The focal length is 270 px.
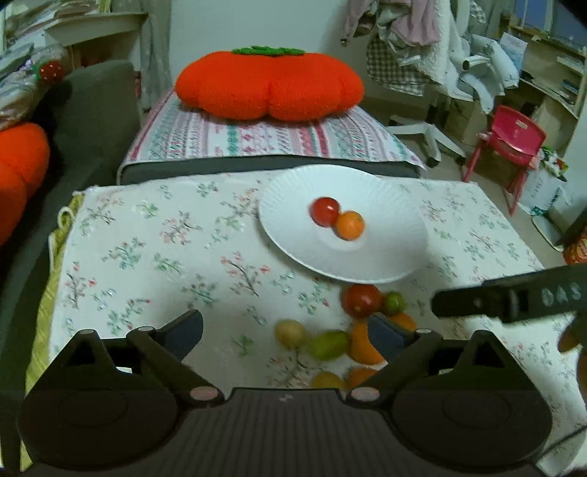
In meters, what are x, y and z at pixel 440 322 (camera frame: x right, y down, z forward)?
(0.177, 0.082, 0.270)

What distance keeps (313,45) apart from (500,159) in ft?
4.72

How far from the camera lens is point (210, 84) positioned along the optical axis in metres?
0.37

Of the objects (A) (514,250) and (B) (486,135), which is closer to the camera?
(A) (514,250)

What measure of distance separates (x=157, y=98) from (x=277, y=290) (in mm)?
1784

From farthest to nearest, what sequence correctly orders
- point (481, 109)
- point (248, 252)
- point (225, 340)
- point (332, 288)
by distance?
point (481, 109) → point (248, 252) → point (332, 288) → point (225, 340)

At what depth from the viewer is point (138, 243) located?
11.78 inches

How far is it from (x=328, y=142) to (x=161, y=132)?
0.29 m

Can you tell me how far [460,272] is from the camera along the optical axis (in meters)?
0.33

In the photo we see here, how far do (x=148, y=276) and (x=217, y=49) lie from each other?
1.83m

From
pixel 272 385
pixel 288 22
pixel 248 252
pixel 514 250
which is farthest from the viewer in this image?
pixel 288 22

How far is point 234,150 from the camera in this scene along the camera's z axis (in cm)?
39.9

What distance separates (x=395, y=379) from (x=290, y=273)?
23.5cm

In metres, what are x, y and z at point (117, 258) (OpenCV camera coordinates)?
(-0.198, 0.009, 0.279)

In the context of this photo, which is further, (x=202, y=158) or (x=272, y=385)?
(x=202, y=158)

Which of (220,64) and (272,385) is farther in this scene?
(220,64)

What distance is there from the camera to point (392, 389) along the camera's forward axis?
0.200 ft

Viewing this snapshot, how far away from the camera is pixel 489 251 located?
1.206ft

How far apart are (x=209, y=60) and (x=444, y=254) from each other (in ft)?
1.70

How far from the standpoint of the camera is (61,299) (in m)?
0.22

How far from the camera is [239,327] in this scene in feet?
0.82

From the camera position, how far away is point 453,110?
1656mm

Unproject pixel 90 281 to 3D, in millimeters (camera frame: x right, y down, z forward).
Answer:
(-219, 34, 249)
